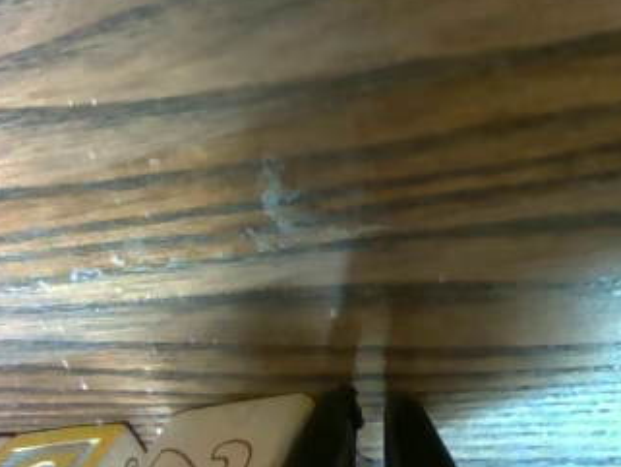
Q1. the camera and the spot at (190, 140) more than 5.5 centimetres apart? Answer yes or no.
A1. yes

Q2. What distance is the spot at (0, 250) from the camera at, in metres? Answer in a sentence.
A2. In camera coordinates, the spot at (0, 250) has a depth of 0.112 metres.

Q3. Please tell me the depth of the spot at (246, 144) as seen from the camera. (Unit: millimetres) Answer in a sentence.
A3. The camera is separated from the spot at (246, 144) by 85 millimetres.

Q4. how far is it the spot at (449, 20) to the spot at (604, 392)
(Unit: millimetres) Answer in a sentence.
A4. The segment joining the spot at (449, 20) and the spot at (604, 392) has a length of 57 millimetres.

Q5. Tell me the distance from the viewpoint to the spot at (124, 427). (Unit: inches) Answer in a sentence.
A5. The z-distance from the camera to the spot at (124, 427) is 4.9 inches.

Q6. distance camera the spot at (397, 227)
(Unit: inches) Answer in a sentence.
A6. Measured from the camera, the spot at (397, 227) is 3.3 inches away.

